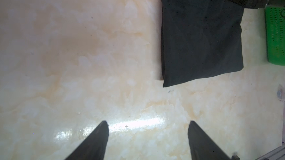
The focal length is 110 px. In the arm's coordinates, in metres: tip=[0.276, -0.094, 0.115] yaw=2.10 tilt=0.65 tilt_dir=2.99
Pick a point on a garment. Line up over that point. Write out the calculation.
Garment: at (202, 42)
Going straight down, the gripper lands at: (119, 96)
Offset right in the image ≈ 0.184 m
Offset up in the image ≈ 0.100 m
Image right, in the arm's axes = (cos(yaw), sin(yaw)) = (cos(2.10), sin(2.10)) = (-0.505, 0.863)
Image up, in the arm's axes = (-sin(yaw), cos(yaw)) = (-0.863, -0.505)
Move = offset right × image right + offset up × image up = 0.184 × (-0.505, 0.863) + 0.100 × (-0.863, -0.505) = (-0.179, 0.108) m
Goal = tip + move = (0.276, -0.094) + (-0.179, 0.108) = (0.097, 0.014) m
Length of the move = √((-0.179)² + 0.108²) = 0.209 m
Lined up before the move (within 0.02 m)? 0.209 ≥ 0.02, so no
